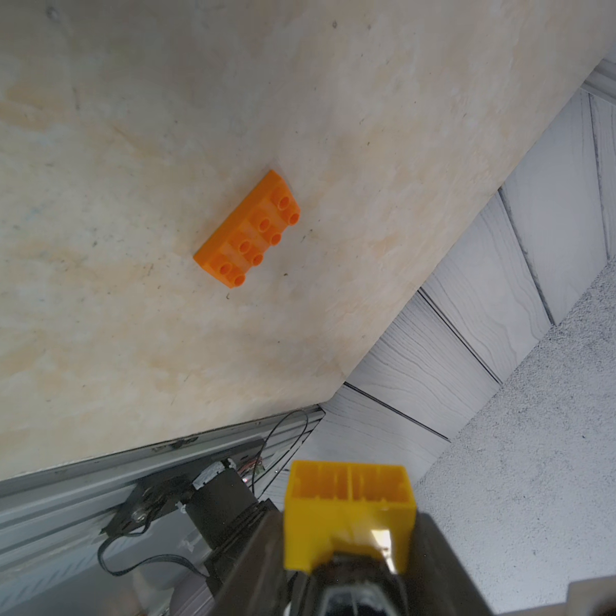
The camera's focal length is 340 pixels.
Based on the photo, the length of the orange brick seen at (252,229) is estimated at 6 centimetres.
